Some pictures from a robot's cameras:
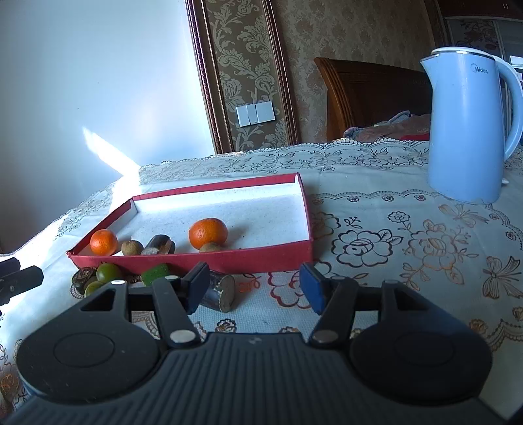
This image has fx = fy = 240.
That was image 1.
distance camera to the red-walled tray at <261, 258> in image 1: 222 millimetres.
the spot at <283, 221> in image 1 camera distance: 314 millimetres.
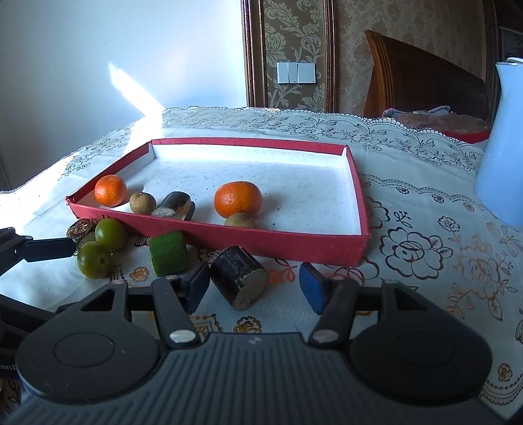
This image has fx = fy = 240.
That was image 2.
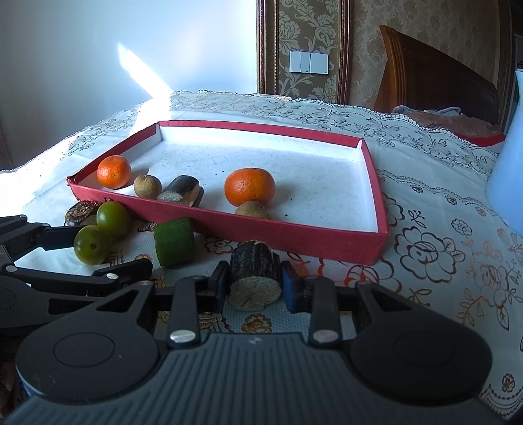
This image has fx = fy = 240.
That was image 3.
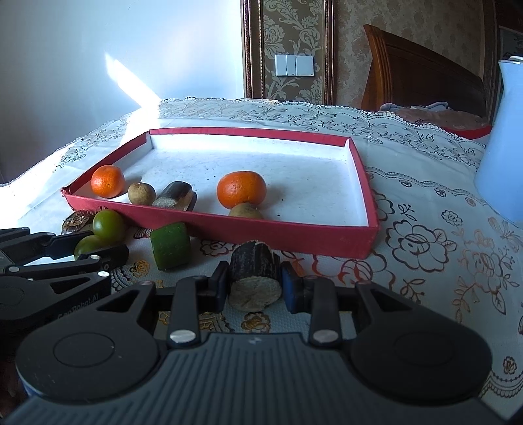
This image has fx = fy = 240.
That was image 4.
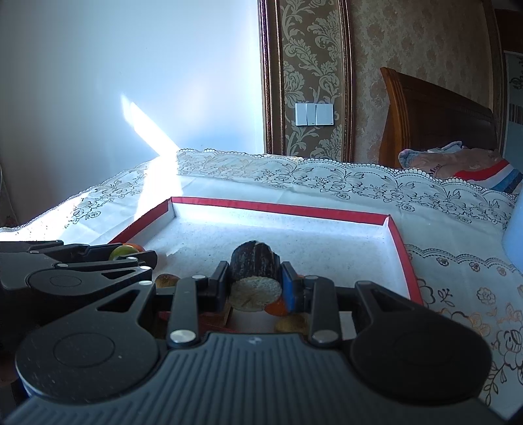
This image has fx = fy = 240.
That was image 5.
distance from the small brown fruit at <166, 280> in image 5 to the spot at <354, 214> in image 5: 230 millimetres.
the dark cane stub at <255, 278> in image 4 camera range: 118 millimetres.
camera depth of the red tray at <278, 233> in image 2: 173 millimetres.
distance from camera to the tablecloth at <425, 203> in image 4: 233 millimetres.
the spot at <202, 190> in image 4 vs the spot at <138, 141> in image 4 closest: The spot at <202, 190> in image 4.
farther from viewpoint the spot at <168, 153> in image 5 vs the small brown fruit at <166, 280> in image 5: The spot at <168, 153> in image 5.
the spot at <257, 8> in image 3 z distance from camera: 662 millimetres.
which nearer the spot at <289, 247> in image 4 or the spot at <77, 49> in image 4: The spot at <289, 247> in image 4.
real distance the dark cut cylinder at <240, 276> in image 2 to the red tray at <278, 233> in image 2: 55 millimetres.
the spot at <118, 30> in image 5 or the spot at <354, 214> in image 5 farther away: The spot at <118, 30> in image 5.
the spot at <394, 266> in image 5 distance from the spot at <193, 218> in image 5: 278 millimetres.
